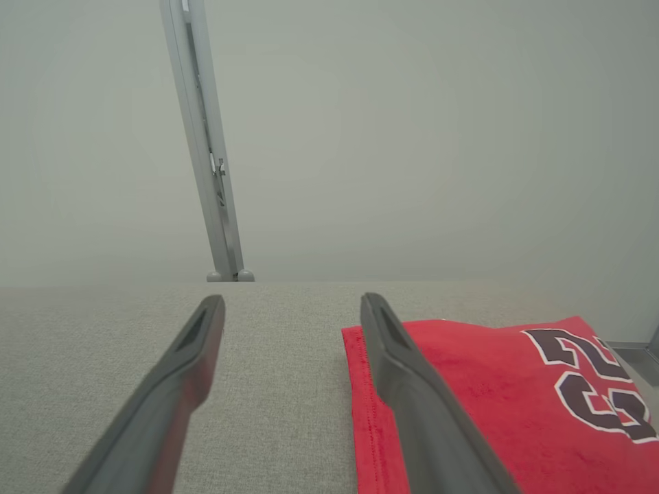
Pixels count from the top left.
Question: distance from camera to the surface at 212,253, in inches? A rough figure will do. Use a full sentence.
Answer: The depth of the surface at 212,253 is 31 in.

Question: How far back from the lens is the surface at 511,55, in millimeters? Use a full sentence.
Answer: The distance between the lens and the surface at 511,55 is 634 mm.

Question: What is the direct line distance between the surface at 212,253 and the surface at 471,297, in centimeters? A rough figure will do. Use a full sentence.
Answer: distance from the surface at 212,253 to the surface at 471,297 is roughly 57 cm

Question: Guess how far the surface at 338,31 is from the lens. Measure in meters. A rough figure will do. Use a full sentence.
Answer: Relative to the camera, the surface at 338,31 sits at a depth of 0.62 m.

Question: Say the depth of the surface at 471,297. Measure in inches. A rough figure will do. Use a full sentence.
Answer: Seen from the camera, the surface at 471,297 lies at a depth of 18 in.

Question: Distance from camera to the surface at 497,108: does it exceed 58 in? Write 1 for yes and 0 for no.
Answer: 0

